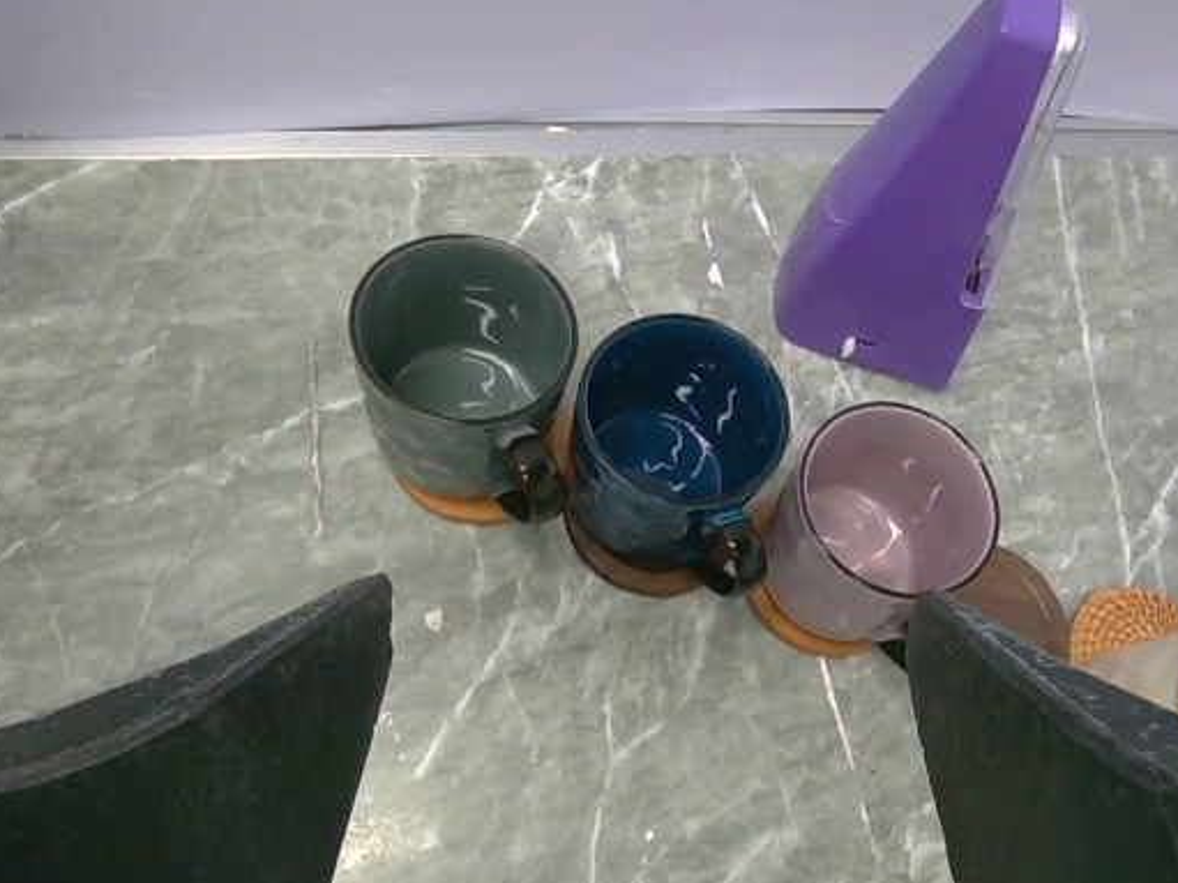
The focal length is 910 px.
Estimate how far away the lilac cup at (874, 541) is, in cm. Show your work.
Real size ≈ 11.0 cm
Edge pixels: (822, 634), (943, 422)
Apparent size = √((943 − 822)² + (634 − 422)²) = 244 px
Distance from the camera = focal length × real size ÷ apparent size = 910 × 11.0 ÷ 244 = 41.0 cm
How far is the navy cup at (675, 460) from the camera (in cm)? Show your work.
Real size ≈ 12.0 cm
Edge pixels: (658, 571), (698, 318)
Apparent size = √((698 − 658)² + (571 − 318)²) = 256 px
Distance from the camera = focal length × real size ÷ apparent size = 910 × 12.0 ÷ 256 = 42.7 cm
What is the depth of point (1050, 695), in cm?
9.7
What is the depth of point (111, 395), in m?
0.417
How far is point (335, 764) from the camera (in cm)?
12.7
